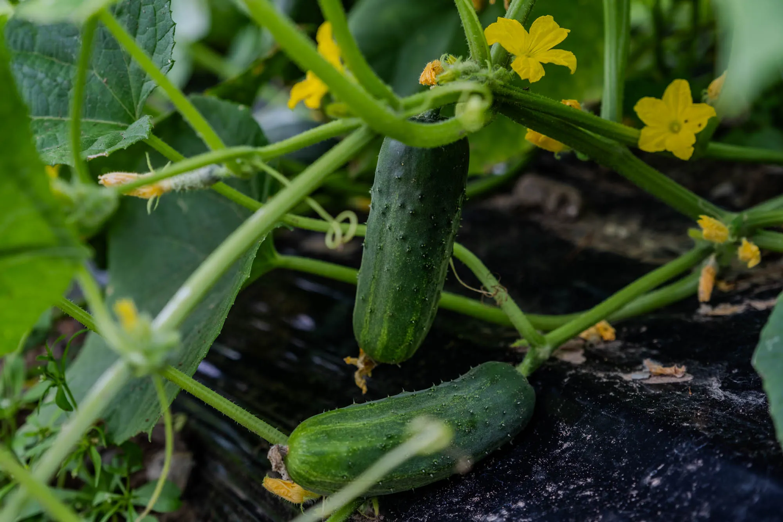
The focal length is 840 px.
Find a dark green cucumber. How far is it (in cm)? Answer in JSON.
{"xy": [388, 418], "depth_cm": 32.2}
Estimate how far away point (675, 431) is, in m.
0.309
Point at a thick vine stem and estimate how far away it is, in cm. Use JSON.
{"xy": [617, 161], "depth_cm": 37.4}
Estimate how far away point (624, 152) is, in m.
0.371
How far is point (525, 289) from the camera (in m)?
0.493
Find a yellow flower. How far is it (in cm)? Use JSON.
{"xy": [531, 46], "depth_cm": 31.6}
